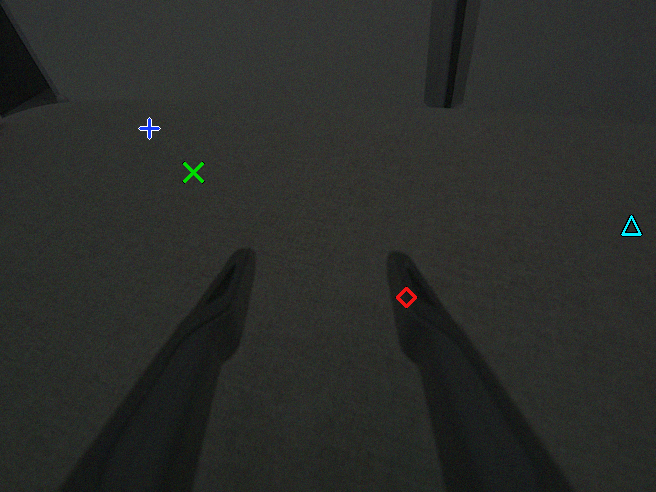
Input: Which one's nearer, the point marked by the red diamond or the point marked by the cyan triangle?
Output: The point marked by the red diamond
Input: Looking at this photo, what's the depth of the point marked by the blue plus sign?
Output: 12.7 inches
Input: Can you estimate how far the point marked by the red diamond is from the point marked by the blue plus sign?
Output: 13.0 inches
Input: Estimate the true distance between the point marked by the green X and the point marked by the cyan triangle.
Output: 10.5 inches
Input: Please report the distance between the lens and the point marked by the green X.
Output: 9.5 inches
